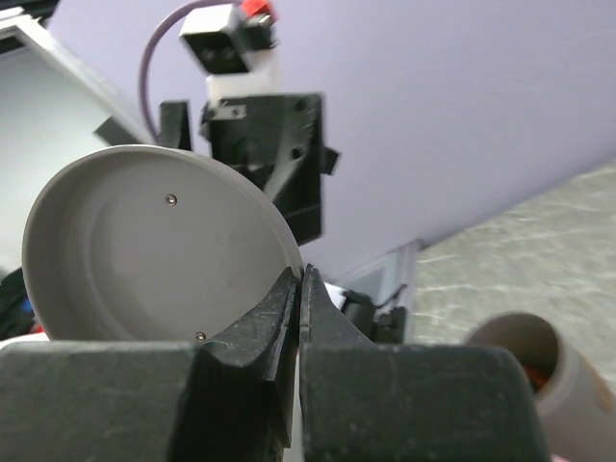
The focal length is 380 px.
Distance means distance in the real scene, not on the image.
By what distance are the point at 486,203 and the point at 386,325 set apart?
1.057 ft

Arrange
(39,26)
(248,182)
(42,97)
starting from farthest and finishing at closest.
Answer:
(42,97) → (39,26) → (248,182)

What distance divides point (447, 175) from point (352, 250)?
309 mm

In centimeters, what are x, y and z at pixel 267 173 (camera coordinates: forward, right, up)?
(28.8, -3.6, 4.2)

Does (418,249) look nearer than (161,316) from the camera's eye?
No

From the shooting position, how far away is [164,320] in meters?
0.17

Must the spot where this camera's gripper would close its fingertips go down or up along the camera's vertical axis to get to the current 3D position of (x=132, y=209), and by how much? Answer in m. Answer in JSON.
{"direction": "up", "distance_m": 0.026}

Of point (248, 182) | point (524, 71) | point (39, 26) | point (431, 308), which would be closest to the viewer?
point (248, 182)

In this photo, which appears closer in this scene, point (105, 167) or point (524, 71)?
point (105, 167)

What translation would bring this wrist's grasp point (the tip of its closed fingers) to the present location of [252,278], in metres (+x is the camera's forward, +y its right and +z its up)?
(0.004, -0.020, -0.002)

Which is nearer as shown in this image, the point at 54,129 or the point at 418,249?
the point at 418,249

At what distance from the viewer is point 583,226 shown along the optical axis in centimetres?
57.3

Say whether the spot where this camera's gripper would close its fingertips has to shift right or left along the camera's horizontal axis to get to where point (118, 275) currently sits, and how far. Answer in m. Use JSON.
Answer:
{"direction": "left", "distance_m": 0.080}

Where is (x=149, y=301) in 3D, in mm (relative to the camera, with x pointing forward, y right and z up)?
(165, -73, -32)

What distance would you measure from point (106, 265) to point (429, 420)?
16.6 centimetres

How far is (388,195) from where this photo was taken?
0.82m

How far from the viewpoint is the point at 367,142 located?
757mm

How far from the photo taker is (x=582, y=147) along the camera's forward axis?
652 mm

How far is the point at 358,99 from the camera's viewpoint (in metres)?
0.71

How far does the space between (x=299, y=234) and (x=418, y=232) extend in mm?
644

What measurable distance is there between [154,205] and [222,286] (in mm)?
42

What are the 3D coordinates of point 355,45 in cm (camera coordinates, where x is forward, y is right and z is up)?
(64.7, 7.0, 31.5)

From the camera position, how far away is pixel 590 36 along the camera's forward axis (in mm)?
553

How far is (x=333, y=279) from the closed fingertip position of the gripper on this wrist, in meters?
0.90

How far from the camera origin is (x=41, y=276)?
0.15 meters

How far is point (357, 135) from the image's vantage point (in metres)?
0.75

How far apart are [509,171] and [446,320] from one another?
31.0 centimetres
